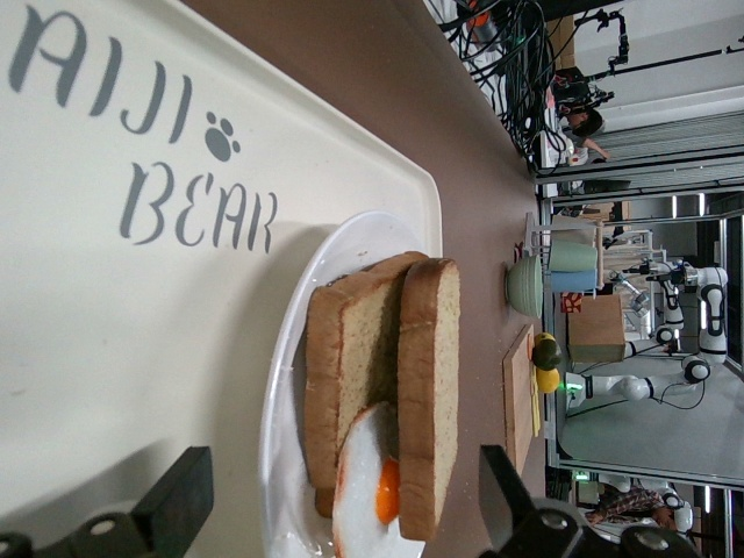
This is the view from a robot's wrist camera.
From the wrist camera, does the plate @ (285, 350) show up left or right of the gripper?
Left
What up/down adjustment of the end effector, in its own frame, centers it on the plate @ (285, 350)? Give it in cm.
Up by 3.2 centimeters
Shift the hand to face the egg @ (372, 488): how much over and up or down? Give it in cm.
Right by 0.9 centimeters / down by 4.8 centimeters
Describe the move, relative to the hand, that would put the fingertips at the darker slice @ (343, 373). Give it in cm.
Left by 0.5 centimeters / up by 1.6 centimeters / forward by 4.8 centimeters
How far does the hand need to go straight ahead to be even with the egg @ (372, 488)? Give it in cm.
6.1 centimeters
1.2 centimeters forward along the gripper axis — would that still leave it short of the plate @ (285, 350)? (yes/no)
Yes
